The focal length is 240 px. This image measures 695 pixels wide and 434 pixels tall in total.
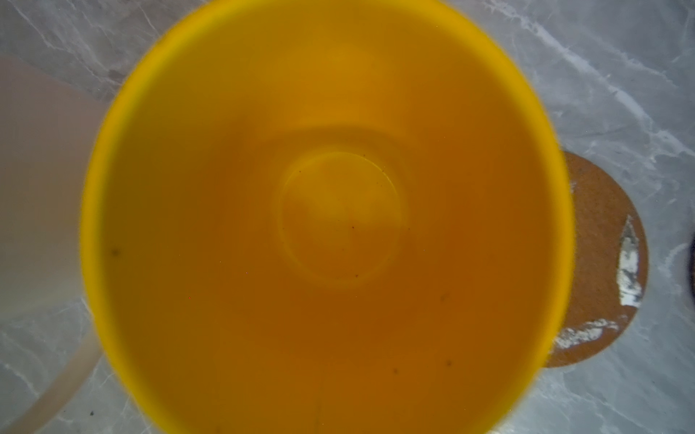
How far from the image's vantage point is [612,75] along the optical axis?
0.140 meters

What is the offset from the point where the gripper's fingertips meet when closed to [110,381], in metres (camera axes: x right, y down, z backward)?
(-0.151, 0.054, -0.068)

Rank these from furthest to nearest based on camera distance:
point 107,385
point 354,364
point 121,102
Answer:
1. point 107,385
2. point 354,364
3. point 121,102

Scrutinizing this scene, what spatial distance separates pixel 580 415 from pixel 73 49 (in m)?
0.386

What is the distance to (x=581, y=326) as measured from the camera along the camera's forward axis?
0.417 feet

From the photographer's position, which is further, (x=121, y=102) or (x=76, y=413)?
(x=76, y=413)

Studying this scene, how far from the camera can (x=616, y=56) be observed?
0.140 m

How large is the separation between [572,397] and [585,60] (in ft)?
0.592

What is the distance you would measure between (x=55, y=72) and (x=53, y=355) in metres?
0.183

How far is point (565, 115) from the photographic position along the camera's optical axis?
5.57 inches

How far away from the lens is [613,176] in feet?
0.454

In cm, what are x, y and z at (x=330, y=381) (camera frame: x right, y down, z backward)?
(-0.2, 4.6, -7.1)

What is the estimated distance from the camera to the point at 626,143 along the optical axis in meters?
0.138

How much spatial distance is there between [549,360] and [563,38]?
0.557ft

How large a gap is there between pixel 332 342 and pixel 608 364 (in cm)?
16.8

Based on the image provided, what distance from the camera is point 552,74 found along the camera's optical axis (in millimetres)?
143

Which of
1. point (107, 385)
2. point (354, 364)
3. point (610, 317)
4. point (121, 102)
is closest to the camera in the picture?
point (121, 102)

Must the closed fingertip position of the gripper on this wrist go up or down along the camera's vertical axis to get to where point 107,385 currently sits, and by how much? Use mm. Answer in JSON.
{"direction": "down", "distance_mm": 57}

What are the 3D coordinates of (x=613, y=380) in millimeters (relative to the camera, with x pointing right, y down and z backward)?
(153, 87, -136)

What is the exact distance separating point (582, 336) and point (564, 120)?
11.1 centimetres

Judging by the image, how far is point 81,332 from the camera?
164 millimetres

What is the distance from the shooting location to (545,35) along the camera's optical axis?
143 mm

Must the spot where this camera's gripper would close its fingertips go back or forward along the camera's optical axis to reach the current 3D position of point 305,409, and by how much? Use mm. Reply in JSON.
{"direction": "back", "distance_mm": 37}

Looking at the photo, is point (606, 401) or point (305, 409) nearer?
point (305, 409)

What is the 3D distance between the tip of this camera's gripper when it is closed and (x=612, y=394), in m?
0.164

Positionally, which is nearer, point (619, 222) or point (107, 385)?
point (619, 222)

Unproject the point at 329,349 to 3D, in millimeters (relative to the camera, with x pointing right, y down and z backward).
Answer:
(-3, 40, -75)
